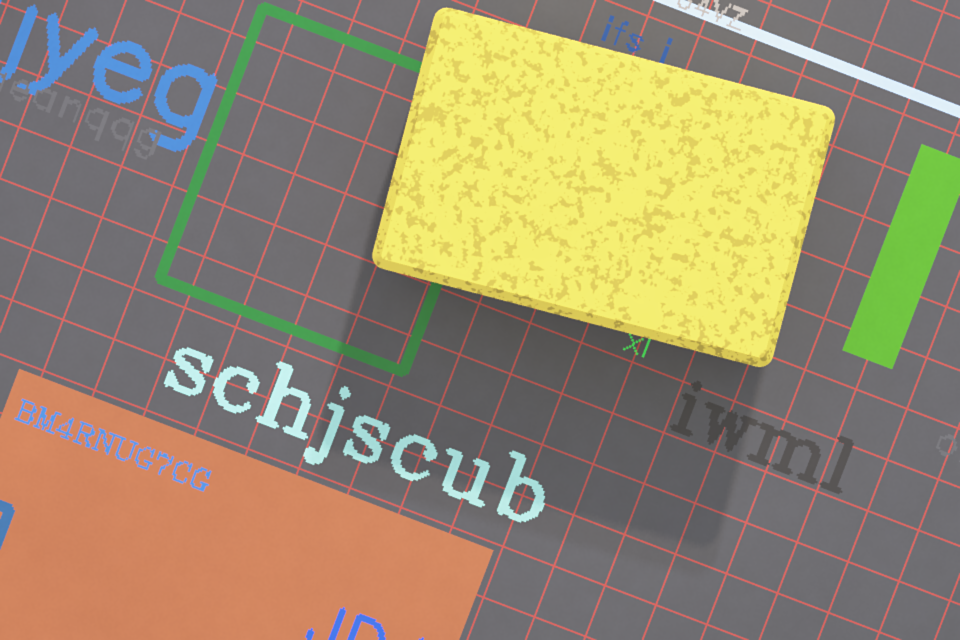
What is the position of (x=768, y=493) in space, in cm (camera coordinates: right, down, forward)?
(6.4, 3.8, 54.9)

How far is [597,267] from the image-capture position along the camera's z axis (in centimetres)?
51.5

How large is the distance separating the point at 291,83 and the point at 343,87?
0.038 feet

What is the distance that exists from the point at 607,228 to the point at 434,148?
4.0 cm

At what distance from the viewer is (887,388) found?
549 millimetres

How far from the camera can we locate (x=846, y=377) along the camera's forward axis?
54.9 centimetres

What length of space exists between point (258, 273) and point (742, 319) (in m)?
0.11

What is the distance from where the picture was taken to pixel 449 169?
0.51 m

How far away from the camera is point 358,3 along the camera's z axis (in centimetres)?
54.8

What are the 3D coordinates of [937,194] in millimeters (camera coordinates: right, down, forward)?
(101, -28, 548)

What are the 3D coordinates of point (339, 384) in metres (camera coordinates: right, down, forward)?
(-0.031, 0.014, 0.549)

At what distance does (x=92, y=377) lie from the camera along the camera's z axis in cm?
54.9

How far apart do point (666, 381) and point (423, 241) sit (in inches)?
2.75

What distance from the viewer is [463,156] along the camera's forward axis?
51.4 cm

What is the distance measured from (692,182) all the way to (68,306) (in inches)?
5.58

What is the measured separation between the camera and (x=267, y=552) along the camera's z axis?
549mm

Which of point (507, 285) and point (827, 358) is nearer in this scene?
point (507, 285)

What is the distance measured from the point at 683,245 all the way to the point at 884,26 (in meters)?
0.08

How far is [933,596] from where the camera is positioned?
1.803 ft
